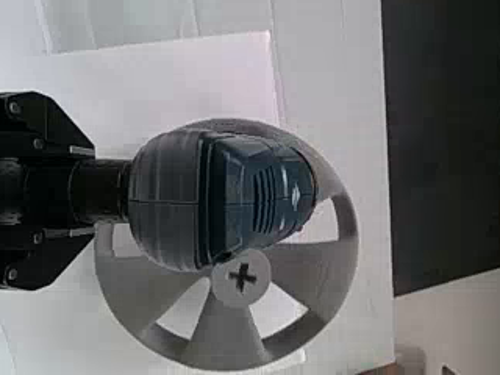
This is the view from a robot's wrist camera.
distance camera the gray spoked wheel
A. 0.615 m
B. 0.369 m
B.
